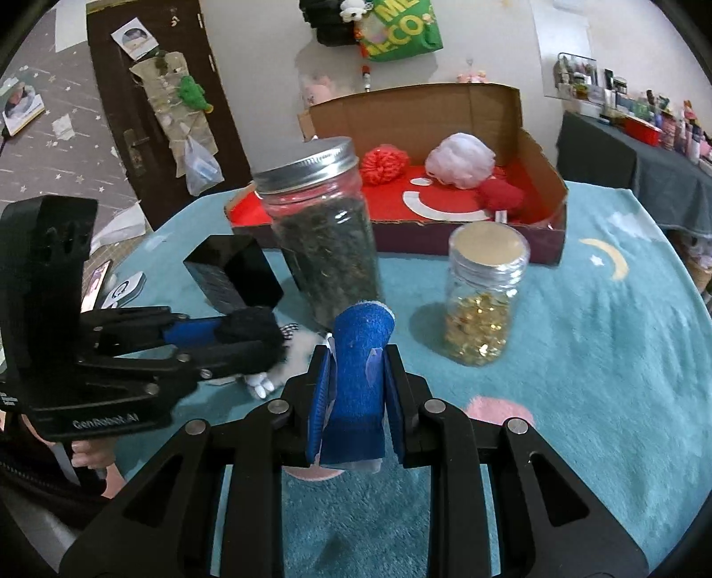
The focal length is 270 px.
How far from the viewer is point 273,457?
0.188 ft

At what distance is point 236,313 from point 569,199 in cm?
40.6

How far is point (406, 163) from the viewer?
38.7 cm

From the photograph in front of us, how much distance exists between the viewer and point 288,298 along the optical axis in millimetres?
243

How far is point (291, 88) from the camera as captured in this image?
3.921 ft

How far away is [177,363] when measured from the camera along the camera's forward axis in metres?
0.103

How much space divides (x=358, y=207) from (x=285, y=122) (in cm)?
155.7

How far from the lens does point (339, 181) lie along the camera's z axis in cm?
12.7

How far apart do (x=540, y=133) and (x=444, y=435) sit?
1.375 m

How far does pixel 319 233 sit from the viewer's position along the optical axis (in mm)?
138

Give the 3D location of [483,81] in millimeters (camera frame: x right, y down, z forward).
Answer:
(542, -850, 821)

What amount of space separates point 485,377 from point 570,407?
0.198 ft

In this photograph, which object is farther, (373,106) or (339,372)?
(373,106)

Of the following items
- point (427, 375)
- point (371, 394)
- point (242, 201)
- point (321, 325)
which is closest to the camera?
point (371, 394)

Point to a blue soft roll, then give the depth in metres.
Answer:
[361,356], 0.110 metres

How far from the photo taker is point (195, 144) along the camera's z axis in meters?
1.127

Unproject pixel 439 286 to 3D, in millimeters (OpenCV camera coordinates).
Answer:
(69, 2, 214)

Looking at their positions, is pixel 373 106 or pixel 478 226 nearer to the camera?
pixel 478 226

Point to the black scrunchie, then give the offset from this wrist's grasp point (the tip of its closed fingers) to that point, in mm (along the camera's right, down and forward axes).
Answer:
(252, 331), offset (-57, -10, 13)
